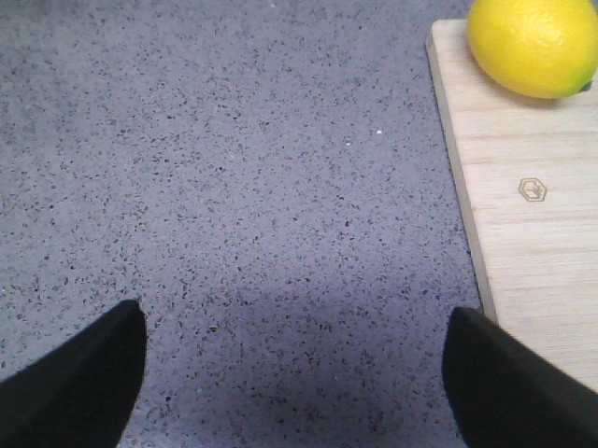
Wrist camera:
- With depth held fixed, what translation aligns the gripper with the lemon at column 534, row 46? Reply in plain English.
- 13.9 centimeters to the right and 6.4 centimeters up to line up with the lemon at column 534, row 46.
- How far ahead along the tool axis is the lemon at column 534, row 46 from the TCP? Tell me briefly.
- Close to 18.4 centimeters.
